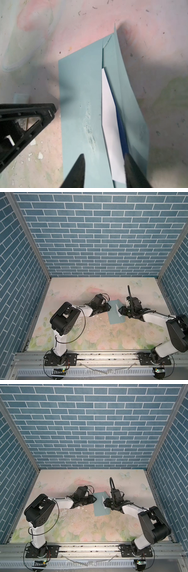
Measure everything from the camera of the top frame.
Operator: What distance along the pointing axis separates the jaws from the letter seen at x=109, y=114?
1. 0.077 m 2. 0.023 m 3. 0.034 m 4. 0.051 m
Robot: 4
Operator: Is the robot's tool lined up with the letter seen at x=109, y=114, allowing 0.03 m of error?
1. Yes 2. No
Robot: 1
